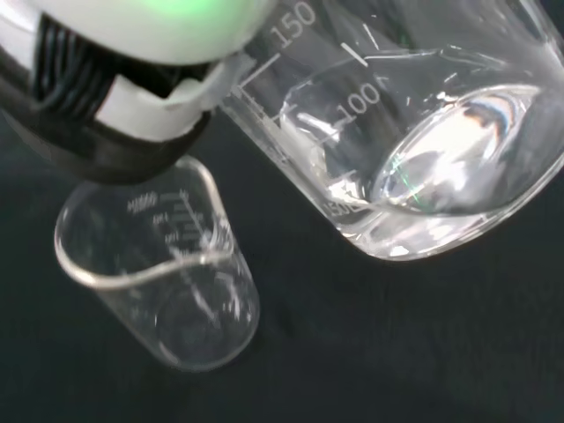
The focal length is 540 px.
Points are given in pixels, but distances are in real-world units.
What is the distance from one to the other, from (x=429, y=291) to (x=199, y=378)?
0.129 meters

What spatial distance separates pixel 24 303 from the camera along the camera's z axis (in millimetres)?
324

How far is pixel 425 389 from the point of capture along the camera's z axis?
0.258 meters

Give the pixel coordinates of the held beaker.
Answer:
(414, 149)

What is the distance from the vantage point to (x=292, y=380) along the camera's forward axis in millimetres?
270

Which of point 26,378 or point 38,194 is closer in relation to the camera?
point 26,378

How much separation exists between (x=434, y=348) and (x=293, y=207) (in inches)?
4.72

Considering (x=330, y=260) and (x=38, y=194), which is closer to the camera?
(x=330, y=260)

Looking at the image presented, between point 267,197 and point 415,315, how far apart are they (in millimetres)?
120

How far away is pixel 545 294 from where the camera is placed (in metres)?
0.278

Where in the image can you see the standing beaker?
(167,282)

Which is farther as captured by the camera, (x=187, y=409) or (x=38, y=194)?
(x=38, y=194)

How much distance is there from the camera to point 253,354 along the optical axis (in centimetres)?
28.2

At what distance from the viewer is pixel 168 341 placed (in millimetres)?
293

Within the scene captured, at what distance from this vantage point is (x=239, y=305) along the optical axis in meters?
0.300

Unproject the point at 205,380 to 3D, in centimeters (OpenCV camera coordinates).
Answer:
(-4.0, 8.6, 27.7)

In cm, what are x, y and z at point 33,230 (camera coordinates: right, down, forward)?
(-16.7, 1.2, 36.1)

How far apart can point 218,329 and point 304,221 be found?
8.3 cm

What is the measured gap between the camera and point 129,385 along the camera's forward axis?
0.282m
